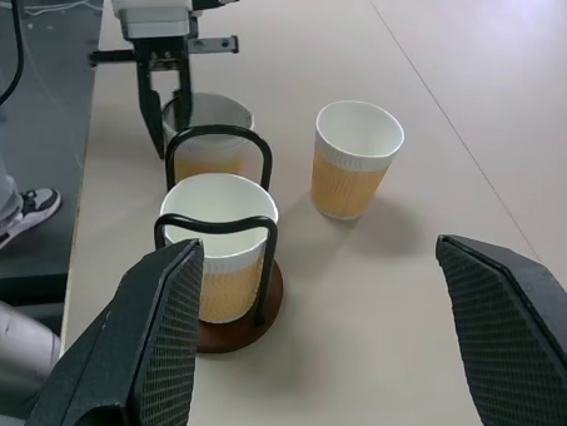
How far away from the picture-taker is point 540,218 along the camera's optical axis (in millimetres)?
481

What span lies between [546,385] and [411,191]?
427 mm

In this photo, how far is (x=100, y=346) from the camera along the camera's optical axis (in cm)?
6.8

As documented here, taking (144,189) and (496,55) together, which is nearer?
(144,189)

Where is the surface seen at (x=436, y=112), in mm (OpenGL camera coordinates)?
(179, 119, -578)

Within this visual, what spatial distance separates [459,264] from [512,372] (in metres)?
0.03

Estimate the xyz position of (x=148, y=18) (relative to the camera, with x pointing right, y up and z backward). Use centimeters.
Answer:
(-8.6, 12.3, -30.2)

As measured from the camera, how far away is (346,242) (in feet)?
1.41

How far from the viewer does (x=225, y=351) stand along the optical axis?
0.34 m

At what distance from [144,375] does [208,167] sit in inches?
12.04

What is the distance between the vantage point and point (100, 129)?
0.48 m

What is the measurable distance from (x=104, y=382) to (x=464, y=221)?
0.45m

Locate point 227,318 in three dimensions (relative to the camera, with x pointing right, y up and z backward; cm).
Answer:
(-3.9, -7.3, -34.2)

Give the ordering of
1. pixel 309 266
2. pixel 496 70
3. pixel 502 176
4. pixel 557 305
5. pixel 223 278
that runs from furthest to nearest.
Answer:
1. pixel 496 70
2. pixel 502 176
3. pixel 309 266
4. pixel 223 278
5. pixel 557 305

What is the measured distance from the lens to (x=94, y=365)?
0.07 metres

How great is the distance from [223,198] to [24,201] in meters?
1.25

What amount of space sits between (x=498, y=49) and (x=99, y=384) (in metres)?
0.78

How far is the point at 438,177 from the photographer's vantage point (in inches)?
19.78

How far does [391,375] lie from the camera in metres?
0.35

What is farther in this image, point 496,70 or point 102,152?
point 496,70

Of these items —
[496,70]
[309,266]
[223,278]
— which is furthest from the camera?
[496,70]

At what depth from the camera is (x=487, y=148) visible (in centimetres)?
54.2

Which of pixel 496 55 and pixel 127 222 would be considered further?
pixel 496 55
